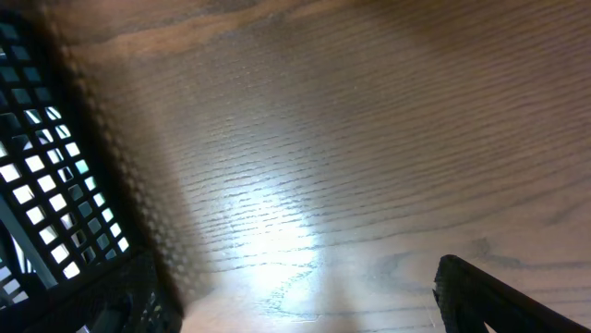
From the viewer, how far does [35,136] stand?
0.549ft

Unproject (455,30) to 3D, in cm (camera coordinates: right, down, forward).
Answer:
(9.8, -8.1, 17.9)

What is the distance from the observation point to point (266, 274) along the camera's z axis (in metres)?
0.245

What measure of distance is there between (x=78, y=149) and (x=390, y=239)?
8.96 inches

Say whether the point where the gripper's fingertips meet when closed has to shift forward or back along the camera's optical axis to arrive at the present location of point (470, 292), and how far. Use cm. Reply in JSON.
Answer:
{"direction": "back", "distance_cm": 1.8}

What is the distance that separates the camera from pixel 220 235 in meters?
0.235

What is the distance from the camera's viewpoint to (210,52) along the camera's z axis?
0.192 meters

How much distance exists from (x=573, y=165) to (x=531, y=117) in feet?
0.157

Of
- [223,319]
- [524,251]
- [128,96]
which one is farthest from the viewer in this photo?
[223,319]

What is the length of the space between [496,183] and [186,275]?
249 millimetres

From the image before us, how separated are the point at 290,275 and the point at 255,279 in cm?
3.0

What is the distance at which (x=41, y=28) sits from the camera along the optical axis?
0.629 ft

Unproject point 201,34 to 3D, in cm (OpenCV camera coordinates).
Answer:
(-5.8, -8.2, 18.9)

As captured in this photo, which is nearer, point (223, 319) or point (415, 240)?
point (415, 240)

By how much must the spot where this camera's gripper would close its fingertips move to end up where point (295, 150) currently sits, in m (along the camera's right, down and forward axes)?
(0.002, -0.045, 0.115)

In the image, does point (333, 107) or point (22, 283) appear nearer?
point (333, 107)

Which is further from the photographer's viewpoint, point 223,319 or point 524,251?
point 223,319

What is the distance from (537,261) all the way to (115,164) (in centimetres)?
32.7

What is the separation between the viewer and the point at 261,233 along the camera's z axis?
9.16 inches

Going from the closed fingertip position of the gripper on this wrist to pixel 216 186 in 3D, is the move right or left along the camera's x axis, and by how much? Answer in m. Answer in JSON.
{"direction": "left", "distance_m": 0.056}

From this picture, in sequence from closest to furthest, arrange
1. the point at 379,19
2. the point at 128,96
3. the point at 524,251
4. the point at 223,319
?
the point at 379,19 → the point at 128,96 → the point at 524,251 → the point at 223,319

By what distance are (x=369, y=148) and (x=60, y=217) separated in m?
0.193

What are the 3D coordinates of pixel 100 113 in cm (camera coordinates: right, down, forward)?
(-13.5, -3.6, 20.9)

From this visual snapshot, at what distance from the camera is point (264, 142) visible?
209 millimetres

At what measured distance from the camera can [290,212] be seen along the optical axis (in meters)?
0.225

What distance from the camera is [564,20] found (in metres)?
0.175

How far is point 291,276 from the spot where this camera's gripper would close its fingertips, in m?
0.159
